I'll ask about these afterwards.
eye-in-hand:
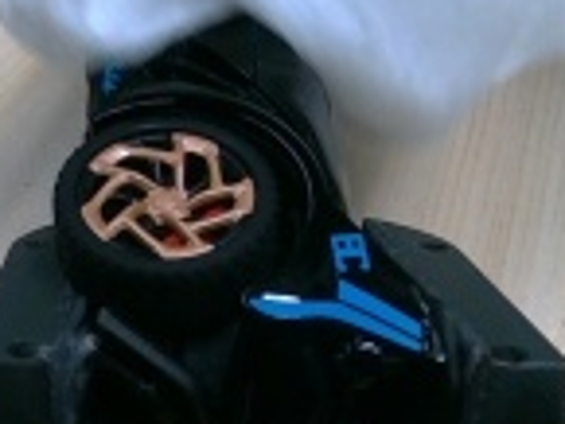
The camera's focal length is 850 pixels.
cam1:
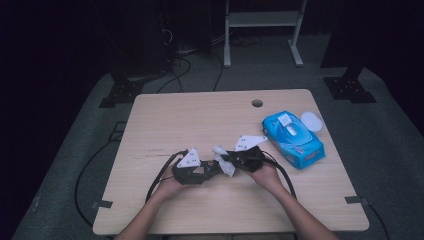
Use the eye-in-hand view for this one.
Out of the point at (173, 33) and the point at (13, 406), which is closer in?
The point at (13, 406).
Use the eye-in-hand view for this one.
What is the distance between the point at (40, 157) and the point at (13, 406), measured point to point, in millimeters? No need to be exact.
About 115 mm.
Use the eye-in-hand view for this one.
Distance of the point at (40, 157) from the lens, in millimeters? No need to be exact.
About 174 mm.
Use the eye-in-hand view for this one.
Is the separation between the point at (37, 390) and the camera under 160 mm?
Yep.
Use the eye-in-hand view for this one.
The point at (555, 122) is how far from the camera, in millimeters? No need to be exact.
About 190 mm.
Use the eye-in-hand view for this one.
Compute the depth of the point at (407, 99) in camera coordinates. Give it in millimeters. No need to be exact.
About 99 mm.
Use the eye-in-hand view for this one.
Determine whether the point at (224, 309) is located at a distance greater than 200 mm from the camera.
Nope.
